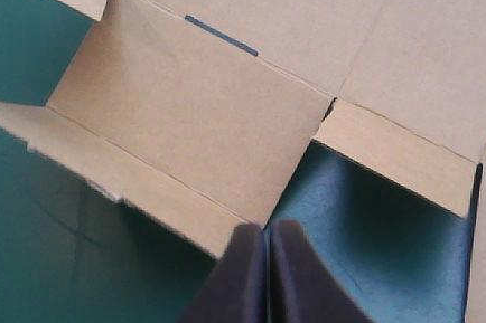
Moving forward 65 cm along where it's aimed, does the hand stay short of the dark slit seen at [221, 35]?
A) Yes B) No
B) No
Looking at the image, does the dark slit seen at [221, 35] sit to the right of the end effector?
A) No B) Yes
A) No
